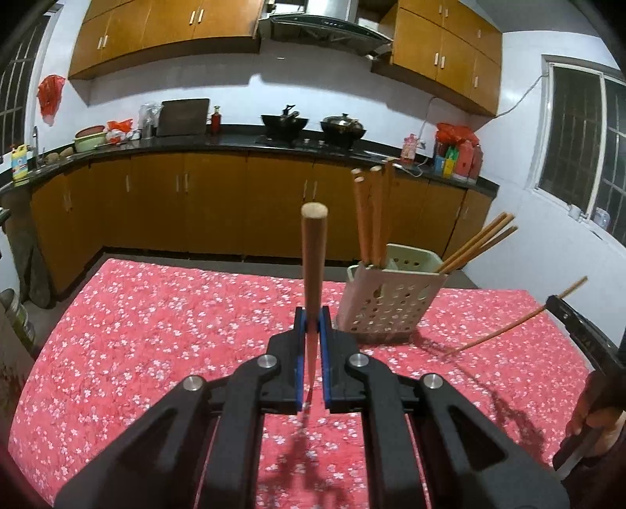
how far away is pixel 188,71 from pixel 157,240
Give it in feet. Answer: 4.3 feet
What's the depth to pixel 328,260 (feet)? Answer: 5.4 feet
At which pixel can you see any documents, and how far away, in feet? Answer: not in view
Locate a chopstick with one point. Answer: 313,259
